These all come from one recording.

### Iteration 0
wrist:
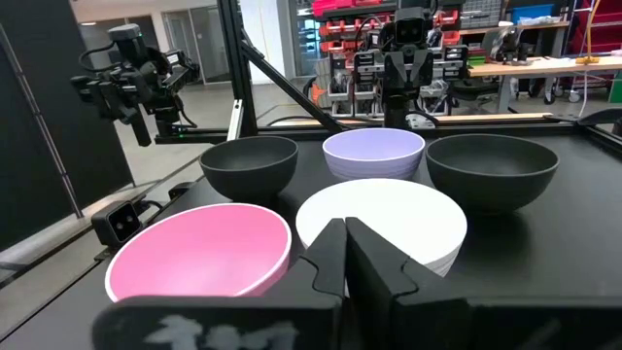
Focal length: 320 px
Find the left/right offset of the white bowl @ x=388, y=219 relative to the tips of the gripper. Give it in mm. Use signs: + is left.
-69

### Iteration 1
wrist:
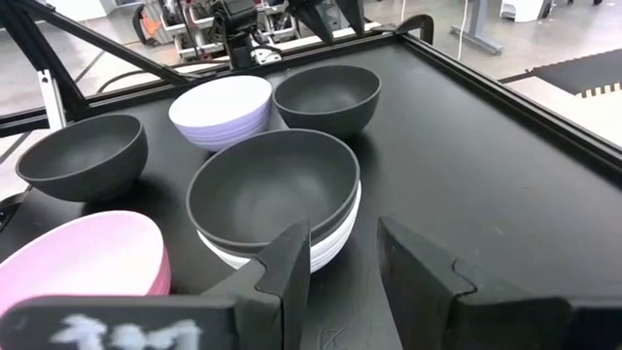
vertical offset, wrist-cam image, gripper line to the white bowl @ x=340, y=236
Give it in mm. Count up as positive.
-75
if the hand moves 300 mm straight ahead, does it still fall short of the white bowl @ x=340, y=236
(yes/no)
no
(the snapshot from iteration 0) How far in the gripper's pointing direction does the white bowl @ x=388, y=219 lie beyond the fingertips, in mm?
195

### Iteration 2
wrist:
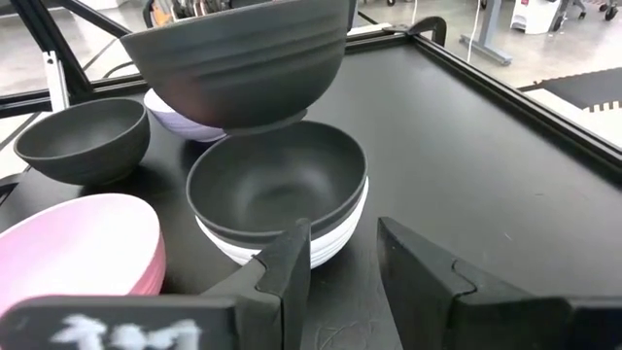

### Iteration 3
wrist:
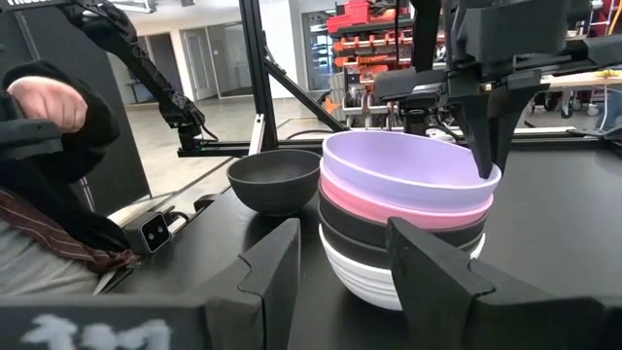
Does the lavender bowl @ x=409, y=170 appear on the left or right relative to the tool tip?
right

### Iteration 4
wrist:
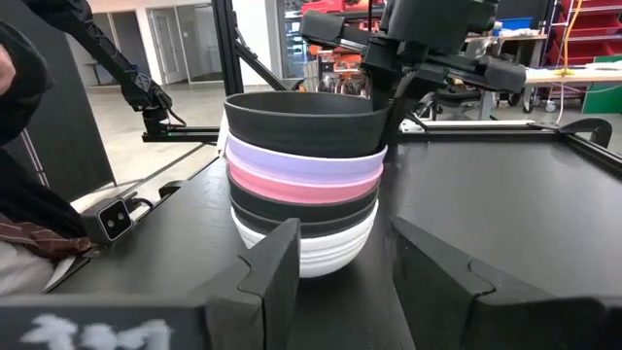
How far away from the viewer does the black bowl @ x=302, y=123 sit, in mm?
216
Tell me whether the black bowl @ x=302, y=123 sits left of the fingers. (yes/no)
yes
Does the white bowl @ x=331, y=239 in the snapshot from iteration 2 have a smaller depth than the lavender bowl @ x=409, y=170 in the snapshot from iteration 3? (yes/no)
yes
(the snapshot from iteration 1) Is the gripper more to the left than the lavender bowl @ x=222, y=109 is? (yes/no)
no
